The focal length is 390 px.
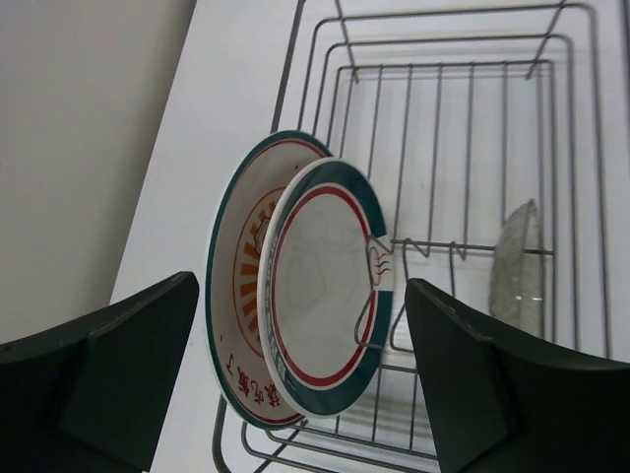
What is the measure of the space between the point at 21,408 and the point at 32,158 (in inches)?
14.71

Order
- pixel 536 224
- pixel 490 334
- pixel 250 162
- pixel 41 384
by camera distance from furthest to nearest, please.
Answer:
1. pixel 536 224
2. pixel 250 162
3. pixel 490 334
4. pixel 41 384

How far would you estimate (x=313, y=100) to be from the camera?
43.9cm

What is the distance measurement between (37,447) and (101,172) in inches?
16.64

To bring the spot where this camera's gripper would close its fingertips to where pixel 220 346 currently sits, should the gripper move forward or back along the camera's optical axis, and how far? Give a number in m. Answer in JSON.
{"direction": "forward", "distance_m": 0.054}

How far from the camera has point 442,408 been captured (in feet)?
0.347

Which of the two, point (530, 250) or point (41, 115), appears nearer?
point (530, 250)

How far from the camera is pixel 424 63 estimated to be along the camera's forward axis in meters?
0.421

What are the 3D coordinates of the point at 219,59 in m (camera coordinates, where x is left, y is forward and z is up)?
(0.123, 0.492, 0.230)

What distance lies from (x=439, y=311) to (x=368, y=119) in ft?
1.125

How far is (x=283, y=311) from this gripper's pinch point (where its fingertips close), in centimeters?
9.4

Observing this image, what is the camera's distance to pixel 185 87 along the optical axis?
491 mm

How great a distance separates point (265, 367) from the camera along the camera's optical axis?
0.243m

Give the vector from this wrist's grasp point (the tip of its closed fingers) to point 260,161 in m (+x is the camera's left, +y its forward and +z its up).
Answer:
(0.026, 0.079, 0.063)

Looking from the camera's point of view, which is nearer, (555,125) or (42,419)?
(42,419)

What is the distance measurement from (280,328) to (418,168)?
0.772ft

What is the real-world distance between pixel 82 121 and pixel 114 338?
394mm

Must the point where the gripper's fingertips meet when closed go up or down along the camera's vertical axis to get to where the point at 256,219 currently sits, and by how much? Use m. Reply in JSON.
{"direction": "up", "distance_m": 0.030}

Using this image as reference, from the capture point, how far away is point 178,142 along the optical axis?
468 millimetres

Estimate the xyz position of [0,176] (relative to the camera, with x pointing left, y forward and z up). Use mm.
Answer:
(269, 327, 54)

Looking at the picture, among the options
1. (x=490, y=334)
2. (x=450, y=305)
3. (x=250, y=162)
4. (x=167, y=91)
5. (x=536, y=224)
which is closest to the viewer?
(x=490, y=334)

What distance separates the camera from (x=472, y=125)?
38.8 cm

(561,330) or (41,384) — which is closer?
(41,384)

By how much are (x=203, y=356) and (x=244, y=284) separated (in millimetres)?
187

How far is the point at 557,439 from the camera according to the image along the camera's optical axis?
5.9 cm

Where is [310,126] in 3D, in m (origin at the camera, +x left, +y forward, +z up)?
(0.005, 0.429, 0.126)

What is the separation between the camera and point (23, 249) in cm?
35.1
